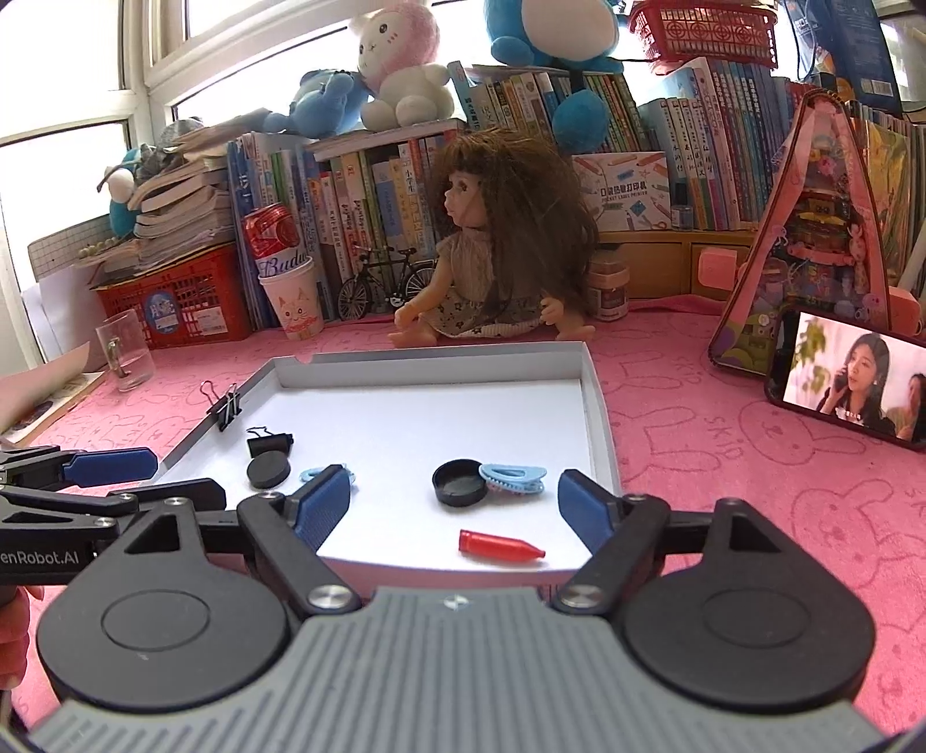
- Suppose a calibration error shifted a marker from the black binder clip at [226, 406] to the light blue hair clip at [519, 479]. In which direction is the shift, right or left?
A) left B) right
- B)
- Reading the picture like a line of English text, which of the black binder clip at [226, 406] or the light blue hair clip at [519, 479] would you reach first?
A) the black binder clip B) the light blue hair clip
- A)
